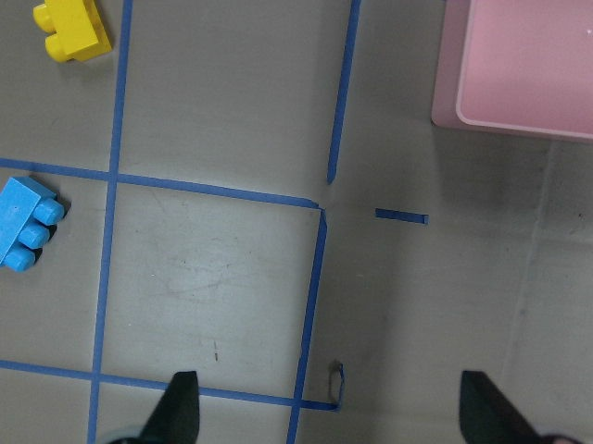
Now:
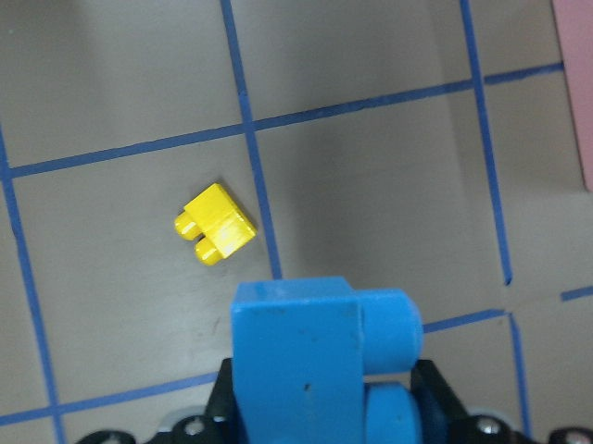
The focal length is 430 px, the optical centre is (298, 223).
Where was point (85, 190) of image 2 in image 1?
out of view
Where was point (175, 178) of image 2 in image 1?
out of view
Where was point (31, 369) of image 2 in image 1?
out of view
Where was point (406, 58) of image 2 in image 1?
out of view
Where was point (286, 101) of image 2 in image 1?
out of view
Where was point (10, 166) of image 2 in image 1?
out of view
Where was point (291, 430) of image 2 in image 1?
out of view
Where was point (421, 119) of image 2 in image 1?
out of view
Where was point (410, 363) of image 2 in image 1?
moved
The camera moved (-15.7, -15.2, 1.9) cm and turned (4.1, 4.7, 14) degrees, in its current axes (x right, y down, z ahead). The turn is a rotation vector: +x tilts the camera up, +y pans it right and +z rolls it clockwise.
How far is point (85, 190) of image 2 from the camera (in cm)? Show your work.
Same point in image 1: out of view, so can't triangulate
Depth by eye ≈ 42.2 cm
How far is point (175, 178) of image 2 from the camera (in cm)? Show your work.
Same point in image 1: out of view, so can't triangulate
Depth by eye ≈ 43.1 cm
